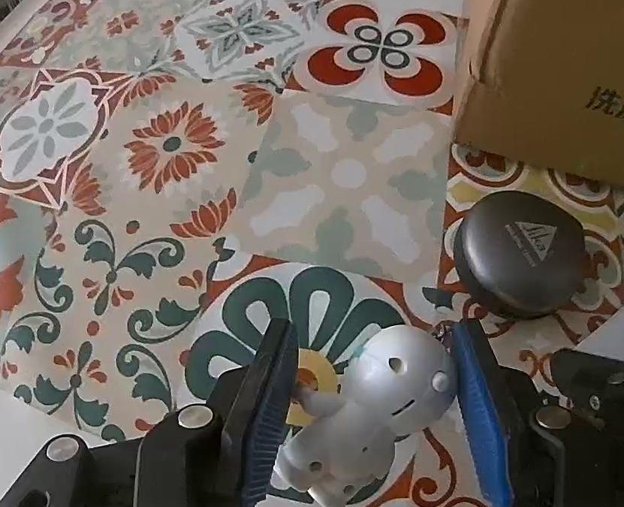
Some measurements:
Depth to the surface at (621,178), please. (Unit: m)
0.191 m.

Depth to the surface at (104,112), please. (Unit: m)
0.239 m.

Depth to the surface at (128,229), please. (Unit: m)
0.203 m.

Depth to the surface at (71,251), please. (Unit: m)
0.199 m.

